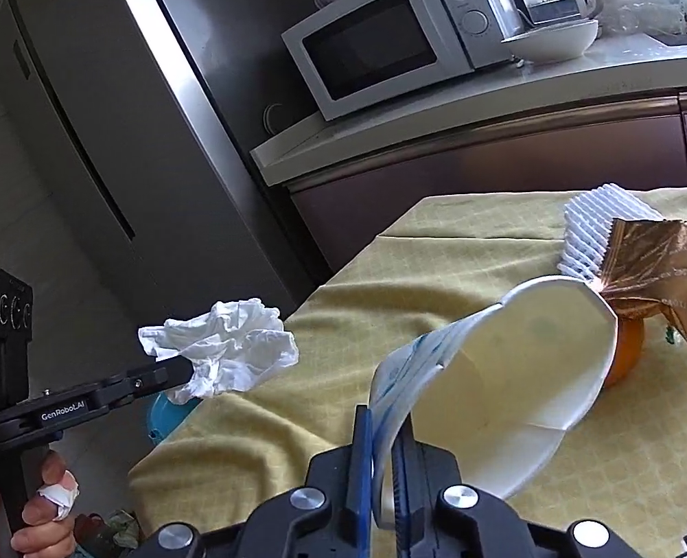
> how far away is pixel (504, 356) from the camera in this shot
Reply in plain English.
Close to 13.6 centimeters.
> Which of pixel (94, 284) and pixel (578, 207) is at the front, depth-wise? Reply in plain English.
That would be pixel (578, 207).
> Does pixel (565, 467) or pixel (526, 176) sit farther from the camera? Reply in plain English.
Pixel (526, 176) is deeper.
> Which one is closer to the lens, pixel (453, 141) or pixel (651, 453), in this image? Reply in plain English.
The closer one is pixel (651, 453).
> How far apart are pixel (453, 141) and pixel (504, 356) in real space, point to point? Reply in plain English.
Looks like 53.4 centimeters.
